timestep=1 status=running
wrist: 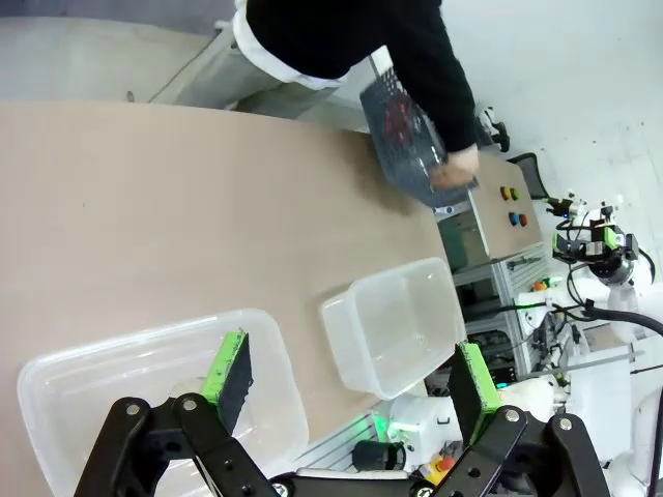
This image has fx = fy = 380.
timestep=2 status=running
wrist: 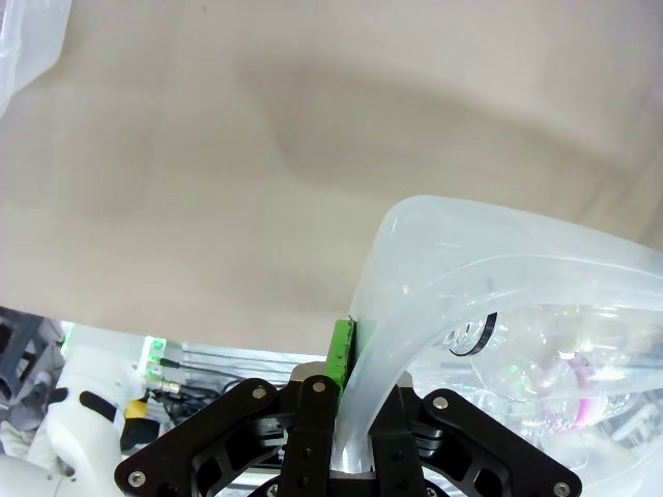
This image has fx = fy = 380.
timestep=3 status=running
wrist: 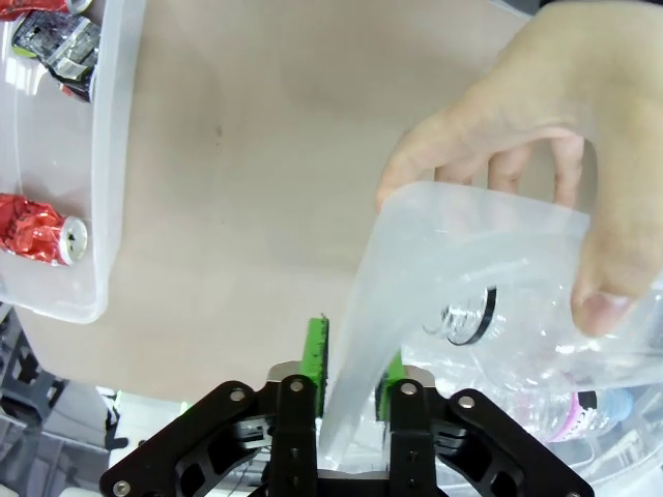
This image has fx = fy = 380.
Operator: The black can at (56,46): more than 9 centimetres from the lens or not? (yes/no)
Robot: yes
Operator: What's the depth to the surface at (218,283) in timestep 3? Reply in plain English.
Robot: The surface at (218,283) in timestep 3 has a depth from the camera of 40.0 centimetres.
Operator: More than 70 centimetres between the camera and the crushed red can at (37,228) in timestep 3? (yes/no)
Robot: no
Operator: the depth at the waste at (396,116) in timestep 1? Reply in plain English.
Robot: The distance from the camera to the waste at (396,116) in timestep 1 comes out to 76.7 centimetres.
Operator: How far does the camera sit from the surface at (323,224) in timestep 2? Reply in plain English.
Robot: The distance between the lens and the surface at (323,224) in timestep 2 is 31.9 centimetres.
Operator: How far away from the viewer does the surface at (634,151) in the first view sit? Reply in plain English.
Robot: The camera is separated from the surface at (634,151) in the first view by 171.5 centimetres.
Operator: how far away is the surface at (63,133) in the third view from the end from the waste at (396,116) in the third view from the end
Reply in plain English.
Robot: distance from the waste at (396,116) in the third view from the end to the surface at (63,133) in the third view from the end is roughly 64.0 centimetres
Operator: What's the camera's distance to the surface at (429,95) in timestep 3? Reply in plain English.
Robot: Judging by eye, the surface at (429,95) in timestep 3 is 30.2 centimetres from the camera.
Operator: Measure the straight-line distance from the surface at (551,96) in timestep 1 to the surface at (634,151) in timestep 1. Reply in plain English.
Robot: The distance from the surface at (551,96) in timestep 1 to the surface at (634,151) in timestep 1 is 64.8 centimetres.
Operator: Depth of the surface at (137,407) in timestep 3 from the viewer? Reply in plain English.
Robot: The surface at (137,407) in timestep 3 sits 59.7 centimetres from the camera.
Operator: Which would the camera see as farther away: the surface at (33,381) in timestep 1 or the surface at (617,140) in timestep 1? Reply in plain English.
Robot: Checking the surface at (33,381) in timestep 1 against the surface at (617,140) in timestep 1, the farther from the camera turns out to be the surface at (617,140) in timestep 1.
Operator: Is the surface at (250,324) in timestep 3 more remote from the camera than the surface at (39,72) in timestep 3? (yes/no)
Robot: yes
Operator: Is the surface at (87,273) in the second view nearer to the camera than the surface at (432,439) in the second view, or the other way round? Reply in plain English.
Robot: Depth-wise, of the surface at (432,439) in the second view and the surface at (87,273) in the second view, the nearer is the surface at (432,439) in the second view.
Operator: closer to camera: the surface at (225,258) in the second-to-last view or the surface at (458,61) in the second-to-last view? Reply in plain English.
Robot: The surface at (225,258) in the second-to-last view and the surface at (458,61) in the second-to-last view differ in depth, and the closer of them is the surface at (458,61) in the second-to-last view.
